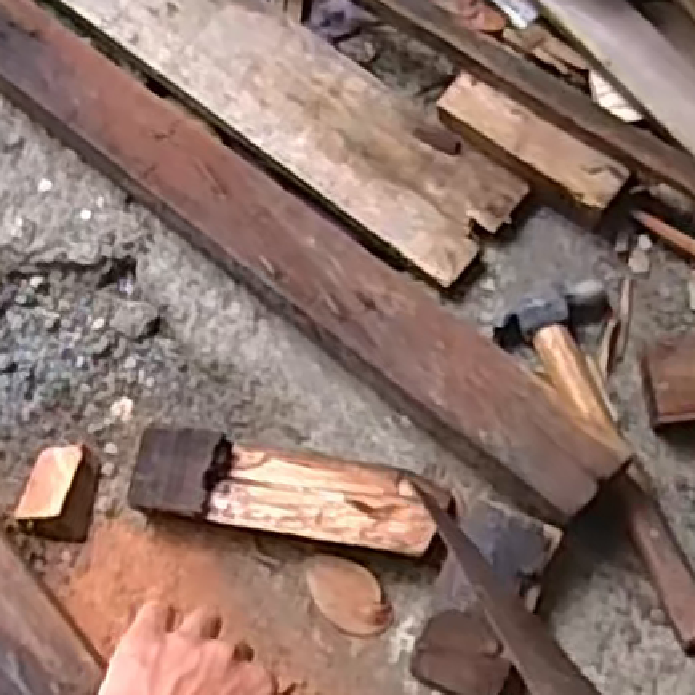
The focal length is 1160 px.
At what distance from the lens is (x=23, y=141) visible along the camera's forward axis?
89.3cm

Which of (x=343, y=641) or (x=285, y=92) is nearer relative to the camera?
(x=343, y=641)

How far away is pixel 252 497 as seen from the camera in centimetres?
77.2

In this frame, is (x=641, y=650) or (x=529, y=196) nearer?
(x=641, y=650)

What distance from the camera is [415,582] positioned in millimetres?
767

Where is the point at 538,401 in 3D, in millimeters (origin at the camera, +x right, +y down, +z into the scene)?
(120, 33, 732)

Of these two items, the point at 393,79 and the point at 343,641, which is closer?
the point at 343,641

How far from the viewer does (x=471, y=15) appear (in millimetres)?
880

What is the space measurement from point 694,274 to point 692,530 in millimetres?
178

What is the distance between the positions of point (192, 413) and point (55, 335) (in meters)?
0.122

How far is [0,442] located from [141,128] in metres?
0.247

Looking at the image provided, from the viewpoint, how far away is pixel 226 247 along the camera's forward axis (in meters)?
0.787

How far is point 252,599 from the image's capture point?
779 millimetres

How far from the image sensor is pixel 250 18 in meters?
0.876

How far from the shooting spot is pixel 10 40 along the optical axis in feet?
2.784

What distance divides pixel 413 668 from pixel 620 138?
14.92 inches

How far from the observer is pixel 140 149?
0.815 m

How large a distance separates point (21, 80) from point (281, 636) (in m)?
0.436

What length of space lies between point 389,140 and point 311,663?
14.47 inches

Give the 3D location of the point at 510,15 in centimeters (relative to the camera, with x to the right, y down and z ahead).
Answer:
(12.4, -25.4, 87.6)

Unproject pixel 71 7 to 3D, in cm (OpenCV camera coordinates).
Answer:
(-21.3, -26.2, 88.4)
